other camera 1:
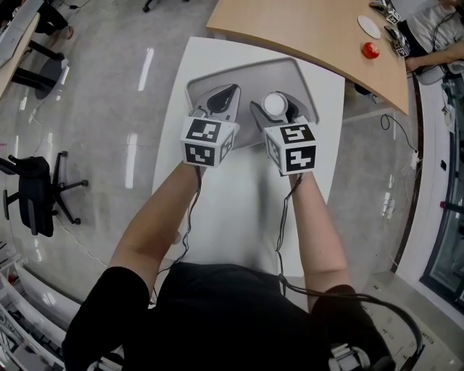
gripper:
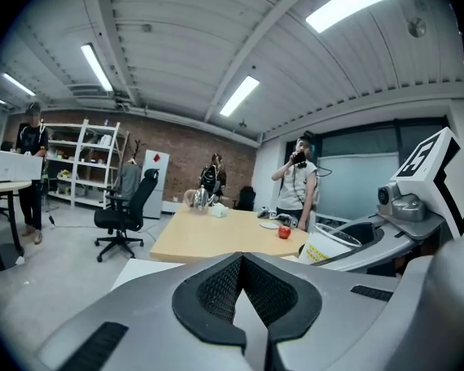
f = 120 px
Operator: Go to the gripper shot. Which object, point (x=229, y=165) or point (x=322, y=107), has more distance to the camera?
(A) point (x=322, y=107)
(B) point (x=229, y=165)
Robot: B
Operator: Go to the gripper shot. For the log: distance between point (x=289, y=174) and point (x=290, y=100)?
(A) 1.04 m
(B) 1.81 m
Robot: B
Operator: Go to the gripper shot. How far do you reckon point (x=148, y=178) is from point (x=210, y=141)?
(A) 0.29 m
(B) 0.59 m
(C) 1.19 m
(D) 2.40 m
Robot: D
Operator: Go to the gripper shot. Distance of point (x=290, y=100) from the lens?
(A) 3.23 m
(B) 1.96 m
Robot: B
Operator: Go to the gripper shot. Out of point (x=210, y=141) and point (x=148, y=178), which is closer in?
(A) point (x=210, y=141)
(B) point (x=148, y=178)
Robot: B
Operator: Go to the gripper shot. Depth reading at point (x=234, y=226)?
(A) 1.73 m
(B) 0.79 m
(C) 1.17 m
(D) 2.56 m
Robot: B
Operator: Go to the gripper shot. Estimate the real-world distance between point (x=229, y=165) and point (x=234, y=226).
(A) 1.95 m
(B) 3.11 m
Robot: B
